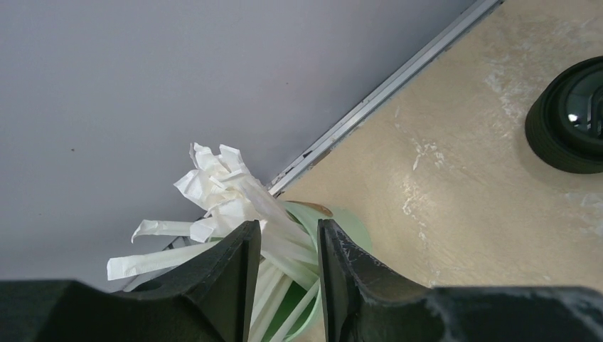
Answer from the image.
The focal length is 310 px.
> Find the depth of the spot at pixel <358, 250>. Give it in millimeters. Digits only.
101
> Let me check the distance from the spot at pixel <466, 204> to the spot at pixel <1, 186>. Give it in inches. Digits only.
15.8
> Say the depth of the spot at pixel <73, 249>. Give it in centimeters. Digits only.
33.1
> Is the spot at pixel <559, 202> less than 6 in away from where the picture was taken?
Nope
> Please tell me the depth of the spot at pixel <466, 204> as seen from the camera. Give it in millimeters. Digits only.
313
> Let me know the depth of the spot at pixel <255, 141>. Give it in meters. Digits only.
0.363
